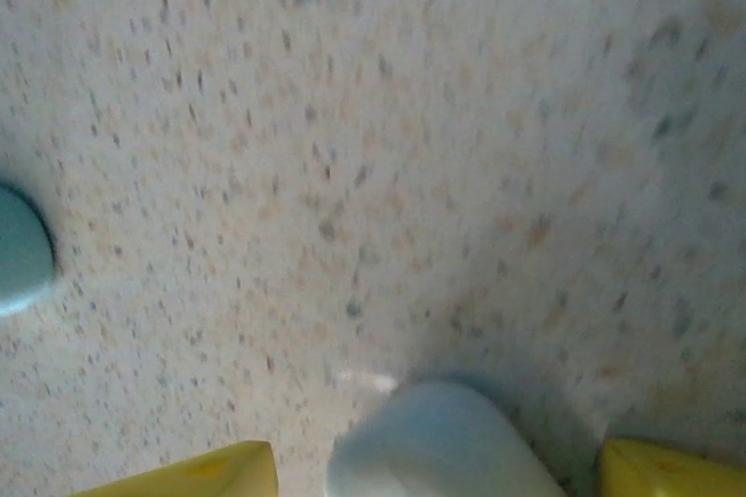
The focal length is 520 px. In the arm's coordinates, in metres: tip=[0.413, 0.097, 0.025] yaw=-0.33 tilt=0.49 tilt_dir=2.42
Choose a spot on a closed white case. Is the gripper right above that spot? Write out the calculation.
Closed white case: at (452, 495)
Where the gripper would land: (441, 459)
Error right in the image ≈ 0.003 m
Error up in the image ≈ -0.005 m
Image right, in the arm's axes = (cos(yaw), sin(yaw)) = (cos(-0.33), sin(-0.33)) = (0.946, -0.324)
Image up, in the arm's axes = (-sin(yaw), cos(yaw)) = (0.324, 0.946)
Move = error right * image right + error up * image up = 0.003 * (0.946, -0.324) + (-0.005) * (0.324, 0.946) = (0.001, -0.006) m
Goal = tip + move = (0.413, 0.097) + (0.001, -0.006) = (0.414, 0.091) m
Distance to move = sqrt(0.001^2 + (-0.006)^2) = 0.006 m
Lined up (within 0.02 m)? 0.006 < 0.02, so yes
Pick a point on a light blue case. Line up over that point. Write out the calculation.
Light blue case: at (20, 249)
Where the gripper would land: (441, 459)
Error right in the image ≈ -0.133 m
Error up in the image ≈ 0.026 m
Image right, in the arm's axes = (cos(yaw), sin(yaw)) = (cos(-0.33), sin(-0.33)) = (0.946, -0.324)
Image up, in the arm's axes = (-sin(yaw), cos(yaw)) = (0.324, 0.946)
Move = error right * image right + error up * image up = -0.133 * (0.946, -0.324) + 0.026 * (0.324, 0.946) = (-0.117, 0.068) m
Goal = tip + move = (0.413, 0.097) + (-0.117, 0.068) = (0.296, 0.165) m
Distance to move = sqrt((-0.117)^2 + 0.068^2) = 0.135 m
Lined up already (within 0.02 m)? 0.135 >= 0.02, so no
